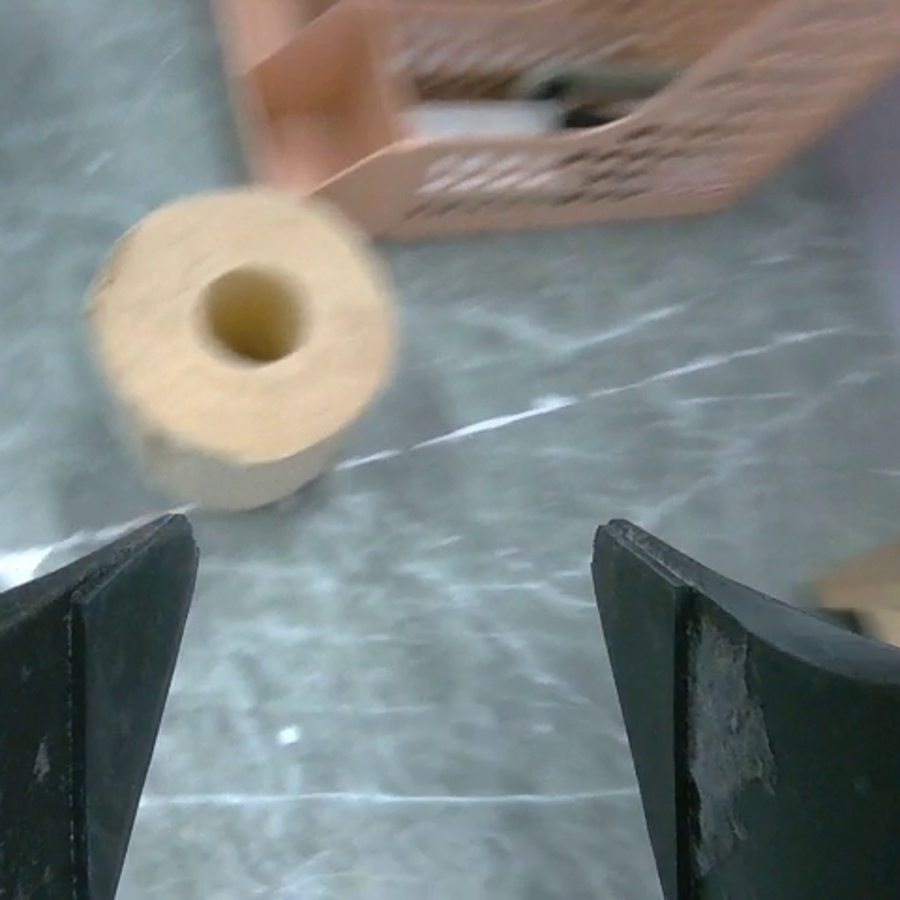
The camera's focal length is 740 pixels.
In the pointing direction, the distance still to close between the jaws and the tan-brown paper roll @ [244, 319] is 0.147 metres.
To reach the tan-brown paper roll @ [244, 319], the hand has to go left.
